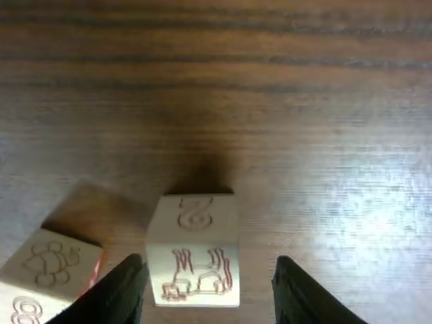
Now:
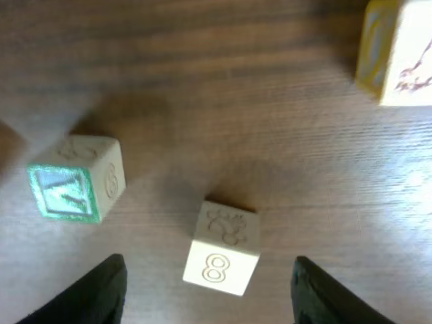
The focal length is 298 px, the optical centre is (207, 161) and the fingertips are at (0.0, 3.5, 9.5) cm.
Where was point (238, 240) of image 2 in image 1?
[57, 281]
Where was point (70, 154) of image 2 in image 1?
out of view
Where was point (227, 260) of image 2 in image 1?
[39, 305]
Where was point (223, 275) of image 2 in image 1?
[36, 322]
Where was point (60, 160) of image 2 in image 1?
out of view
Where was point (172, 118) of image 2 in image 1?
out of view
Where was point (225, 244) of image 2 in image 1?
[37, 286]
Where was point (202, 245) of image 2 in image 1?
[5, 286]
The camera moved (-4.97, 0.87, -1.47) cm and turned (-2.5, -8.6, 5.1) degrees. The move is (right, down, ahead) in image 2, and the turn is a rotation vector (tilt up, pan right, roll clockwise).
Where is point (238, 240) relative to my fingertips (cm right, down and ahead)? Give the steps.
Match in image 1: (57, 281)
Lens distortion: small
Corrected for the turn = (57, 281) rotated by (2.5, 8.6, -5.1) degrees = (121, 270)
Disparity in x = 121 - 238 = -117 px
Pixels from centre = 121 - 207 = -86 px
Depth = (focal length * move right - pixels from centre * move ahead) / disparity = (298 * (-4.97) - (-86) * (-1.47)) / (-117) = (-1481.06 - 126.42) / (-117) = -1607.48 / (-117) = 13.7 cm
Right of the camera = (x - centre x) * depth / focal length = (238 - 207) * 13.7 / 298 = 1.4 cm
Down from the camera = (y - centre y) * depth / focal length = (240 - 161) * 13.7 / 298 = 3.6 cm
Offset = (right, down, depth) - fingertips = (1.4, 3.6, 13.7) - (0.0, 3.5, 9.5) = (1.4, 0.1, 4.2) cm
Between the fingers? no
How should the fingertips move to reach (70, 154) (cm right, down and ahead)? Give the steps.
Match in image 1: out of view, so can't triangulate
Estimated depth ~ 13.0 cm
Right of the camera = (x - centre x) * depth / focal length = (70 - 207) * 13.0 / 298 = -6.0 cm
Down from the camera = (y - centre y) * depth / focal length = (154 - 161) * 13.0 / 298 = -0.3 cm
Offset = (right, down, depth) - fingertips = (-6.0, -0.3, 13.0) - (0.0, 3.5, 9.5) = (-6.0, -3.8, 3.5) cm
Between the fingers? no
